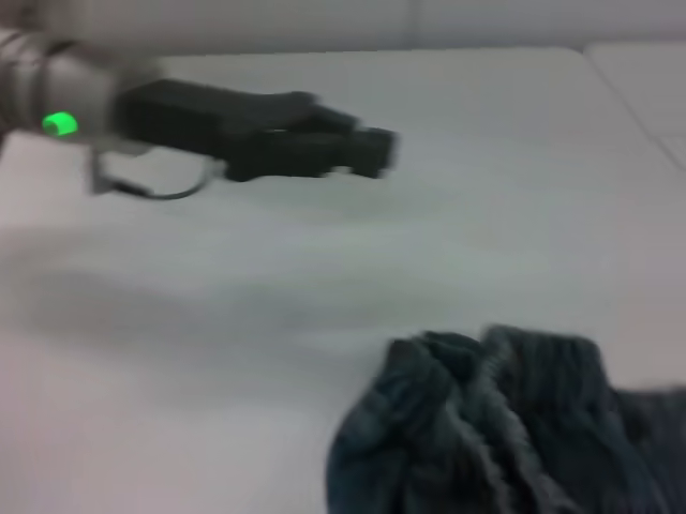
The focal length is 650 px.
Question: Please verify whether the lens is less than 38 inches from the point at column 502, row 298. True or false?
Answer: true

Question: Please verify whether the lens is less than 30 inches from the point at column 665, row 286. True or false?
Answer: true

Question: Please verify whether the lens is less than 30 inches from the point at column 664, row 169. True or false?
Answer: true

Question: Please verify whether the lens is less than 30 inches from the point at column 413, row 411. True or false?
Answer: true

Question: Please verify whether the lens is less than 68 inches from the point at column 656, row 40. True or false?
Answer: true

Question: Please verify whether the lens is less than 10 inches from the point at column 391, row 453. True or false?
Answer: false

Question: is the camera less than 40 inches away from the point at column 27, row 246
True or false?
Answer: true

